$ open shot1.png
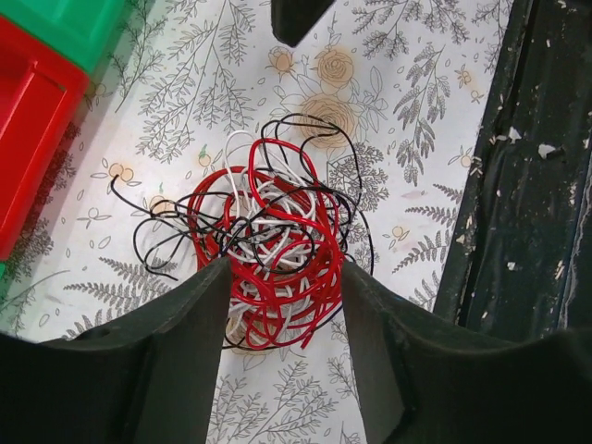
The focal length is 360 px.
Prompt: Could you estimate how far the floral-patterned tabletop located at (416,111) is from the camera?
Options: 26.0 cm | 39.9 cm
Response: 26.0 cm

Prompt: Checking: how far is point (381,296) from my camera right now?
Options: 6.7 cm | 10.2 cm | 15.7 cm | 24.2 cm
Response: 10.2 cm

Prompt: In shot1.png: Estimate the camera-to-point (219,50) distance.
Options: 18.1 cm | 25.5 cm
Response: 25.5 cm

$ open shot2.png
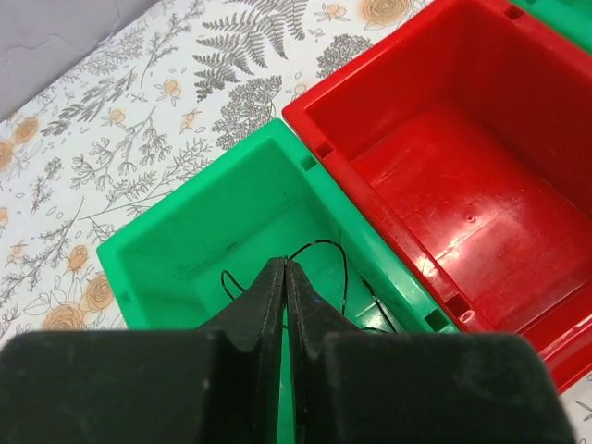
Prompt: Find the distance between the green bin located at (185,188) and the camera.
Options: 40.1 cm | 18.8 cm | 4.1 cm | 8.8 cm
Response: 18.8 cm

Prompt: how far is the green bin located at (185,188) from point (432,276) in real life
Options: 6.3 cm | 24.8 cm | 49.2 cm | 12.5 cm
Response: 12.5 cm

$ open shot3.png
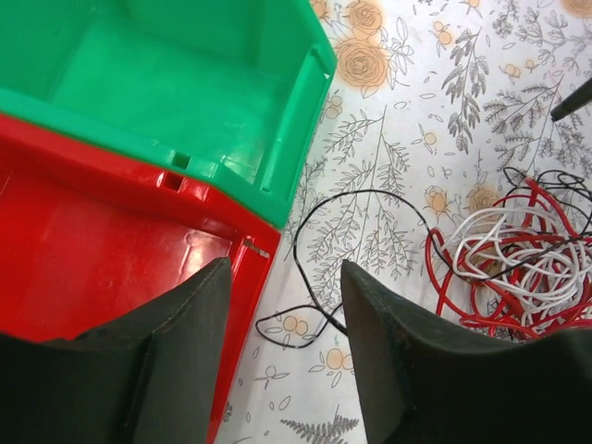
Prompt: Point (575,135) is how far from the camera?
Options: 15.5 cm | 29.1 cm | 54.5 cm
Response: 29.1 cm

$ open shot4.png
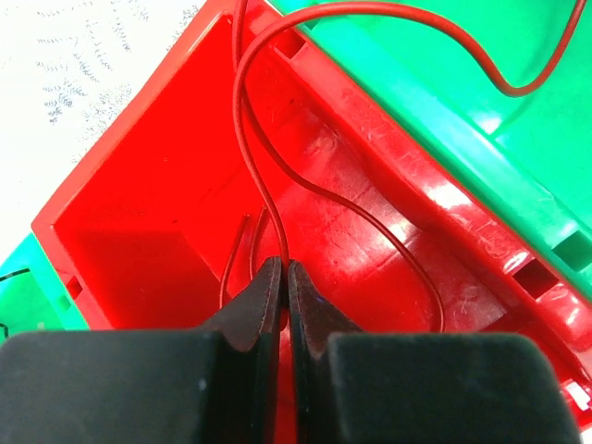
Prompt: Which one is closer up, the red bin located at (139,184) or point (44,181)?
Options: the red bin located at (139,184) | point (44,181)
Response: the red bin located at (139,184)

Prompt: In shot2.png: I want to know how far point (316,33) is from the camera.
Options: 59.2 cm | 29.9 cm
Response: 29.9 cm

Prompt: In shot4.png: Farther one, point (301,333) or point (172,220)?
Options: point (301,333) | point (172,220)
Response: point (172,220)

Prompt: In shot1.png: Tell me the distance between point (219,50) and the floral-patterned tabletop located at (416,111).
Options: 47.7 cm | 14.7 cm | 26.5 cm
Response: 14.7 cm

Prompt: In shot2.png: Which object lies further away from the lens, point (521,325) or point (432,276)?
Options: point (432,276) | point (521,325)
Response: point (521,325)

